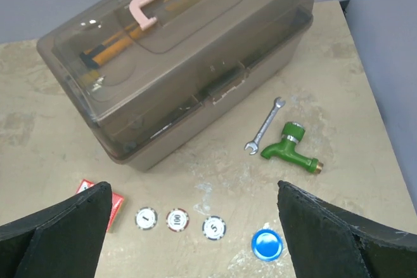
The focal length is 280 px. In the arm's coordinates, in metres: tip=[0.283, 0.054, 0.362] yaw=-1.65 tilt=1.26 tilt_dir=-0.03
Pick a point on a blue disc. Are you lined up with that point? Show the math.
Blue disc: pixel (267, 245)
Going straight down, the gripper lands at: (223, 246)
Offset right in the picture: about 0.072 m
Offset up in the picture: about 0.001 m
Picture right, in the arm's axes = (cos(yaw), sin(yaw)) = (cos(-1.65), sin(-1.65)) = (-0.079, -0.997)
Picture up, in the arm's axes = (-sin(yaw), cos(yaw)) = (0.997, -0.079)
Move = offset right * picture right + offset up * picture up = 0.072 * (-0.079, -0.997) + 0.001 * (0.997, -0.079) = (-0.005, -0.072) m
Target = tip + move = (0.283, 0.054) + (-0.005, -0.072) = (0.278, -0.018) m
Length of the move = sqrt((-0.005)^2 + (-0.072)^2) = 0.072 m
Lined up (within 0.02 m)? 0.072 >= 0.02, so no
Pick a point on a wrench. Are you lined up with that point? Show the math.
Wrench: pixel (264, 125)
Going straight down, the gripper lands at: (223, 246)
Offset right in the picture: about 0.089 m
Offset up in the picture: about 0.218 m
Picture right, in the arm's axes = (cos(yaw), sin(yaw)) = (cos(-1.65), sin(-1.65)) = (-0.079, -0.997)
Picture up, in the arm's axes = (-sin(yaw), cos(yaw)) = (0.997, -0.079)
Move = offset right * picture right + offset up * picture up = 0.089 * (-0.079, -0.997) + 0.218 * (0.997, -0.079) = (0.210, -0.106) m
Target = tip + move = (0.283, 0.054) + (0.210, -0.106) = (0.493, -0.052) m
Length of the move = sqrt(0.210^2 + (-0.106)^2) = 0.235 m
Lined up (within 0.02 m)? 0.235 >= 0.02, so no
